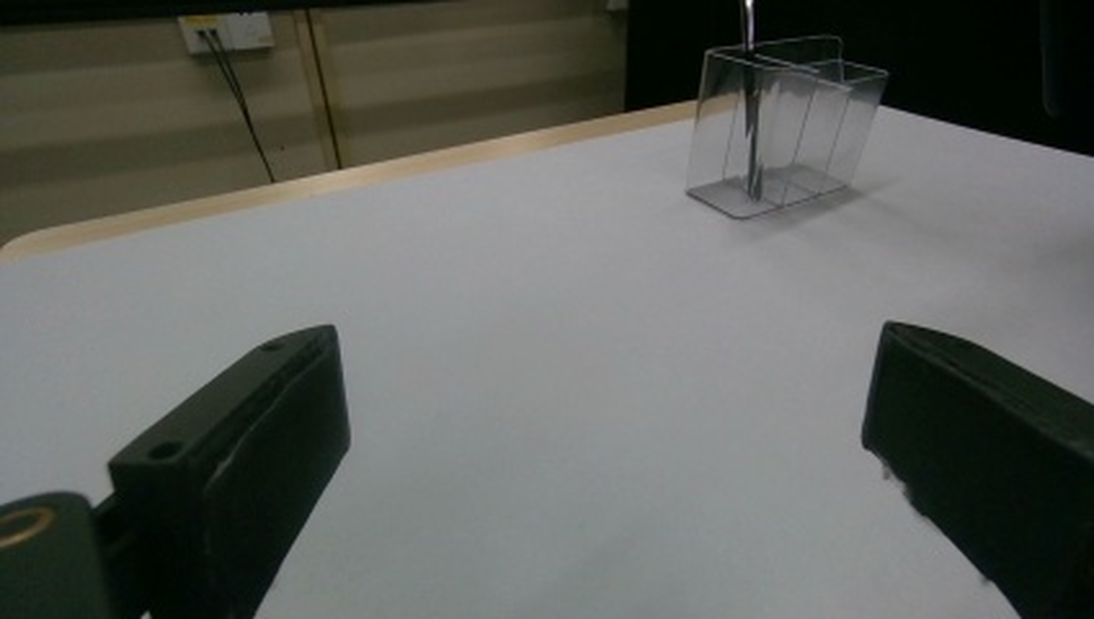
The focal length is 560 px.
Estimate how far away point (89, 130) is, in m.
1.144
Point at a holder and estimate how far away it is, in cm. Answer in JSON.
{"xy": [788, 99], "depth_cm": 34.3}
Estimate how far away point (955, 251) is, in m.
0.355
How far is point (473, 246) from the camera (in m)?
0.351
